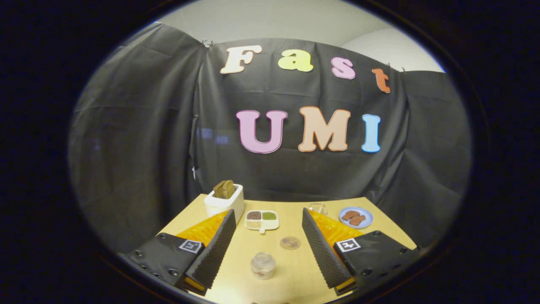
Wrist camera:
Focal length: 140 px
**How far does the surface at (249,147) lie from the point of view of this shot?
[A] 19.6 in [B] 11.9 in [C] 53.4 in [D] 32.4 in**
[D] 32.4 in

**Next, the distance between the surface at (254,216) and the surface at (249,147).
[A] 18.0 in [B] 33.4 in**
[A] 18.0 in

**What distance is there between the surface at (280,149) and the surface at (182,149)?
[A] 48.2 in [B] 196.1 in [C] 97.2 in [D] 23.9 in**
[D] 23.9 in

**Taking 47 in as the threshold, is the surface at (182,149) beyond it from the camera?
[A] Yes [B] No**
[B] No

